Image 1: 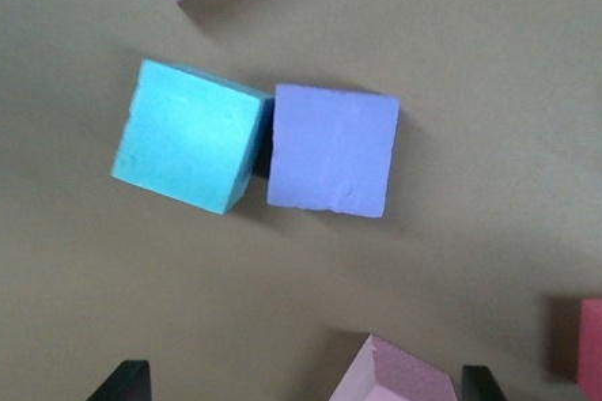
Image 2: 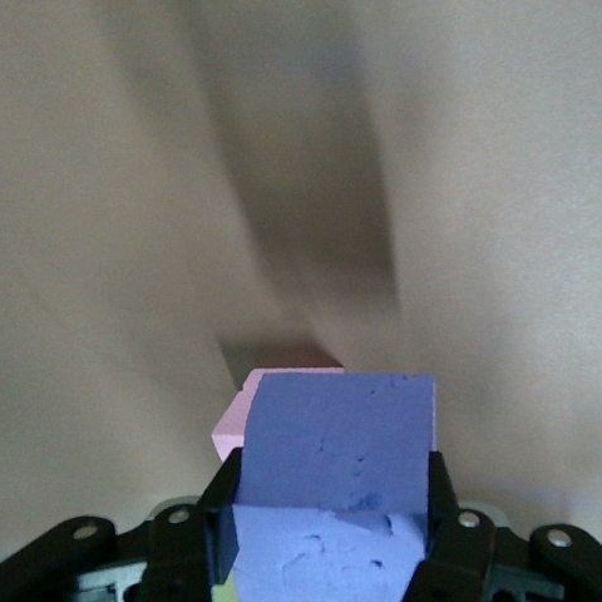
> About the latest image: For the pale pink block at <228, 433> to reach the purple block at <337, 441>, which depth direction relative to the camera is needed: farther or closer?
closer
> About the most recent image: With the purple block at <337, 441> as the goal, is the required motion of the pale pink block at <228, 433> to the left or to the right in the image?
right
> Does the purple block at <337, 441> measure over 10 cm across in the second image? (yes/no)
no
